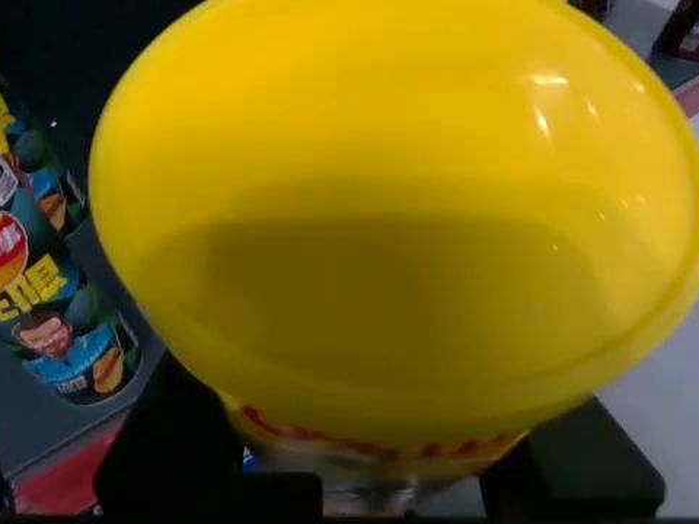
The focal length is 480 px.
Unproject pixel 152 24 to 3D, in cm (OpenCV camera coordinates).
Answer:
(-19.1, -23.2, 44.9)

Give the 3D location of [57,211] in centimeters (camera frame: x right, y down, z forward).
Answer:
(-24.1, -4.1, 37.4)

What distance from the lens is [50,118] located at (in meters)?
0.44

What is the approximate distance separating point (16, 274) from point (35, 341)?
0.169ft

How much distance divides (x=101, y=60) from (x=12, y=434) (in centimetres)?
34.0

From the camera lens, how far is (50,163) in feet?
1.17

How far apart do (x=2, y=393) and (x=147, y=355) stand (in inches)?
4.09

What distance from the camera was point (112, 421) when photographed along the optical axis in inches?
11.69

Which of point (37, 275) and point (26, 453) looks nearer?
point (37, 275)

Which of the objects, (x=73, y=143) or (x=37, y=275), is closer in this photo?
(x=37, y=275)

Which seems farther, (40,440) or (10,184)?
(40,440)

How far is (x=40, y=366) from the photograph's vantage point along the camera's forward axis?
25.3cm

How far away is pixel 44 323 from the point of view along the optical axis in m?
0.23

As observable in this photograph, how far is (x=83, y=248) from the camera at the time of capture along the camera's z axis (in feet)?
1.27

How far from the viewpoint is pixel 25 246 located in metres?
0.20

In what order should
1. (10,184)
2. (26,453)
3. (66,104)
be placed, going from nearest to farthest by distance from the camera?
(10,184), (26,453), (66,104)

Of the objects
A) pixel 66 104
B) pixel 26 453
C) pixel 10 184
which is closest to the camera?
pixel 10 184

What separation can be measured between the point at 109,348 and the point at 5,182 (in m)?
0.13

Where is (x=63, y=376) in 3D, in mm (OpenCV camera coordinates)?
(-169, 68, 266)

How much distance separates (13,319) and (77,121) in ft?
1.01

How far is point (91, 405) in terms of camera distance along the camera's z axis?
30.1 centimetres

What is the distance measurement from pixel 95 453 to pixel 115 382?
4.5cm

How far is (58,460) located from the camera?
0.28 m
